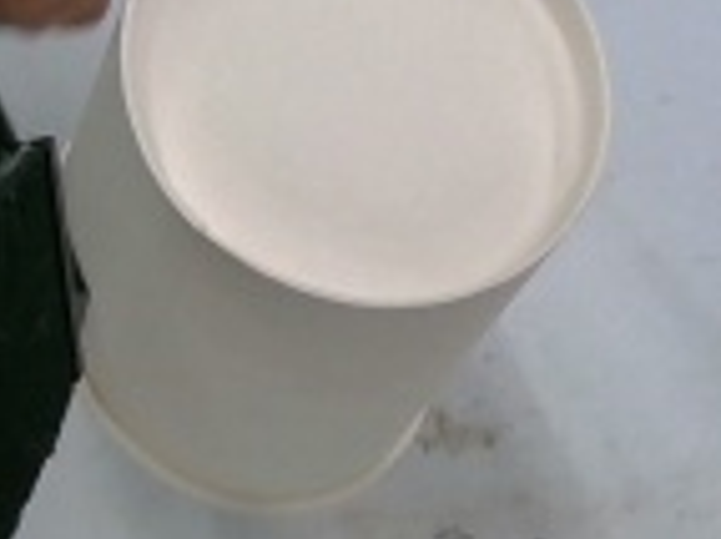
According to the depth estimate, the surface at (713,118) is 15.3 inches from the camera.
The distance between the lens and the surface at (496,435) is 11.3 inches.
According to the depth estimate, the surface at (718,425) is 11.5 inches from the camera.
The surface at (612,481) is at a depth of 11.0 inches.
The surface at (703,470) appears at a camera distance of 11.1 inches.
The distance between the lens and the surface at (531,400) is 11.6 inches.
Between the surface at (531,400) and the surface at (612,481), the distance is 1.2 inches.
